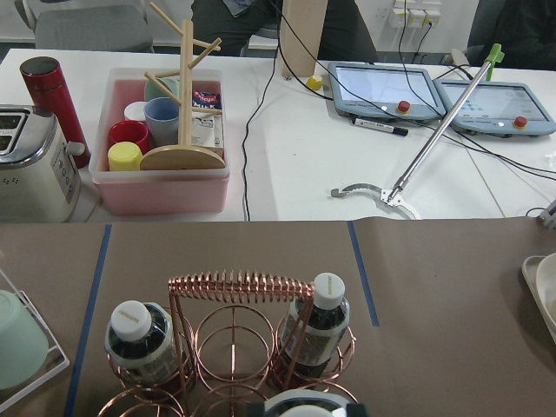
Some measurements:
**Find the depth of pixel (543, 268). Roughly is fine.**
It's about 641 millimeters away.

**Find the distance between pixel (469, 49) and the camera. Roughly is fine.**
Estimated at 1645 millimeters.

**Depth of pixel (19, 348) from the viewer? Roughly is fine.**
That's 391 millimeters.

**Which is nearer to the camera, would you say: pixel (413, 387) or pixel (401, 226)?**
Pixel (413, 387).

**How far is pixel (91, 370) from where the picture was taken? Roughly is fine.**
About 506 millimeters from the camera.

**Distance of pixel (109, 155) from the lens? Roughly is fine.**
The depth is 726 millimeters.

